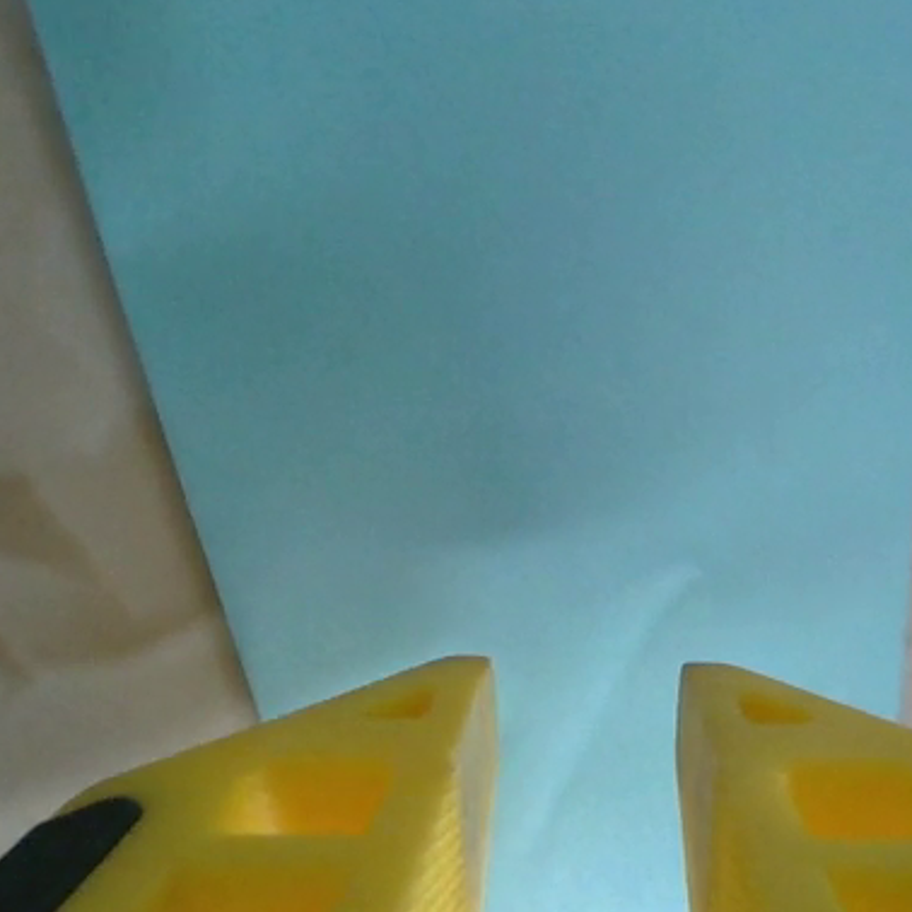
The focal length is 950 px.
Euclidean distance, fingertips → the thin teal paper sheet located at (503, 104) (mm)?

Looks like 59 millimeters.

